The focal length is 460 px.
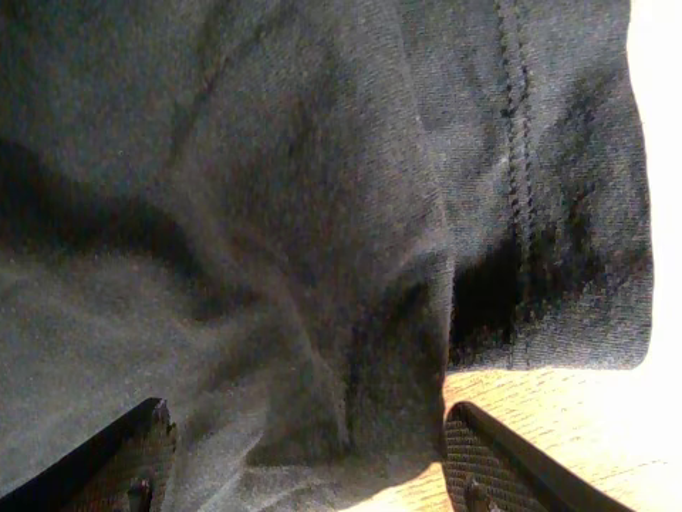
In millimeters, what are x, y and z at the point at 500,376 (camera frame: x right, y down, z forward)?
(42, 32, 125)

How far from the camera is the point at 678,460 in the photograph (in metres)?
0.13

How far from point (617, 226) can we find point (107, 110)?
11.3cm

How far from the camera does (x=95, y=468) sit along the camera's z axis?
6.3 cm

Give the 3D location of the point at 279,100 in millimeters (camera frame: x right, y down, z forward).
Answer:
(-13, -32, 95)

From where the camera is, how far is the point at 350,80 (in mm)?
92

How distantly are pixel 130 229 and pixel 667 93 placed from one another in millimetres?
120

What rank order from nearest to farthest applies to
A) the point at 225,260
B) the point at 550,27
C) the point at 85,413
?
the point at 550,27 < the point at 225,260 < the point at 85,413

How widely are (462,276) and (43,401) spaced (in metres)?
0.13

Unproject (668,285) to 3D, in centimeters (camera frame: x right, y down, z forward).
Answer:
(7.5, 0.7, 11.1)

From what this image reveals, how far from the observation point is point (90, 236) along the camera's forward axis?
0.11 meters

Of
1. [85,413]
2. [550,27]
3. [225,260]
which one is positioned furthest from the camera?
[85,413]

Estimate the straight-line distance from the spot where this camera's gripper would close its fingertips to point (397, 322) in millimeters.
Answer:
30

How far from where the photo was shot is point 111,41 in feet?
0.30

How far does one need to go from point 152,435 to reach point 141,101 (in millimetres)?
70

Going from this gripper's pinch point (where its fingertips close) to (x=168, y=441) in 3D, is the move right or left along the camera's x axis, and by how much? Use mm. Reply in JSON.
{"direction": "left", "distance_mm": 29}

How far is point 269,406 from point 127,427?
0.06 meters

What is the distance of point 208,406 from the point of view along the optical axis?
132mm

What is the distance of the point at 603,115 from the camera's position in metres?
0.10

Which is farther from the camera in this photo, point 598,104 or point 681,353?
point 681,353

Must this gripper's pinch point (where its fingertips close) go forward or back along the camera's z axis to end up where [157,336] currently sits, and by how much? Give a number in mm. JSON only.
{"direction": "forward", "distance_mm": 27}

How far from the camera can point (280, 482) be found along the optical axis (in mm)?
140

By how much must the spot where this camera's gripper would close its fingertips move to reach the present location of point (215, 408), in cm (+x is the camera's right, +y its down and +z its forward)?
(-2.9, 1.0, 3.7)

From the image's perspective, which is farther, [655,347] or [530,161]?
[655,347]

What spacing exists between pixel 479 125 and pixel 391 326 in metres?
0.05

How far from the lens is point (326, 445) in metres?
0.13
